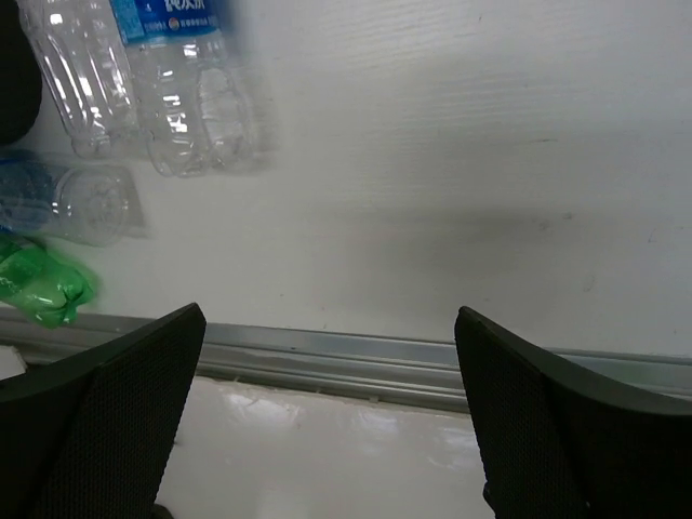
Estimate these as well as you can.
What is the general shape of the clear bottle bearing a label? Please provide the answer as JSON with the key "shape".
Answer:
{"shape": "cylindrical"}
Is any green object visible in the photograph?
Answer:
Yes, a green object is visible at the left side of the photograph.
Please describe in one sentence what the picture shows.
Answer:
The picture shows several plastic bottles lying at the left of a white surface bordered by a metal rail, with two dark gripper fingers in the foreground.
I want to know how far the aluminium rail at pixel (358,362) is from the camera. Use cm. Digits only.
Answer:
38.6
